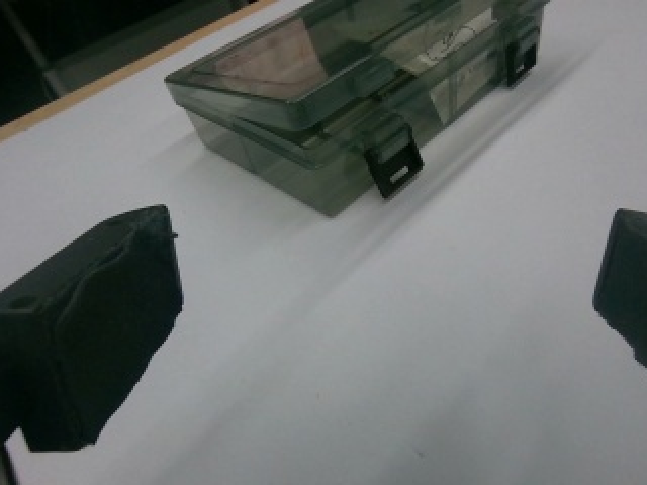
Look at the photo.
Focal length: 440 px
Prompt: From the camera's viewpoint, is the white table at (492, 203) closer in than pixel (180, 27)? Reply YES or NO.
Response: YES

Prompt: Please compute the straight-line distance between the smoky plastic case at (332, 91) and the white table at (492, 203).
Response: 8.6 centimeters

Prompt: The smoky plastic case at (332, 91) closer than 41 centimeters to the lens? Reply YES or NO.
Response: YES

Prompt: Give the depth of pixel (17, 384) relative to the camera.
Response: 6.5 centimeters

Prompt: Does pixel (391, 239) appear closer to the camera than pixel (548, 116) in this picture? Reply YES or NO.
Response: YES

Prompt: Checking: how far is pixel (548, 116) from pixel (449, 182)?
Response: 7.5 centimeters

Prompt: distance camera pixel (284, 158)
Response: 20.6 centimeters

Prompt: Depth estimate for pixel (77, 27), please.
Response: 157.0 centimeters

